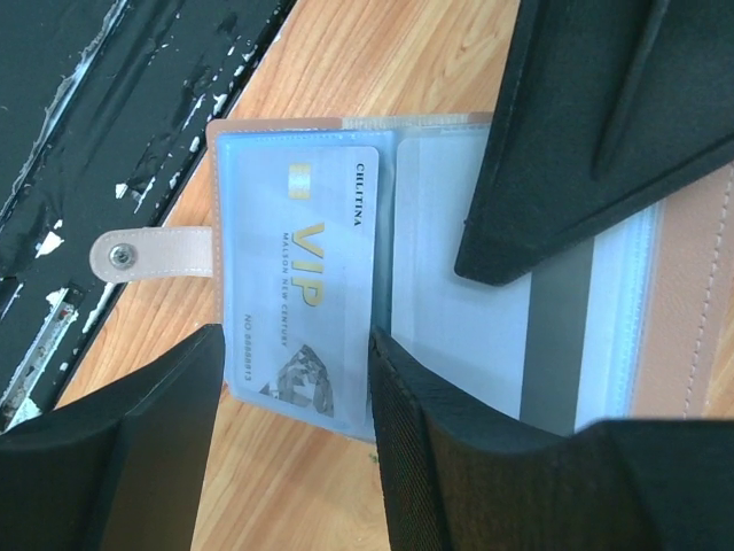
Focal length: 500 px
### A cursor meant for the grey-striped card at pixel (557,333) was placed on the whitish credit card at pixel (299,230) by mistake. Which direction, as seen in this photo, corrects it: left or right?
Right

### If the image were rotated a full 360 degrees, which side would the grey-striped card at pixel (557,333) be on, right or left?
Right

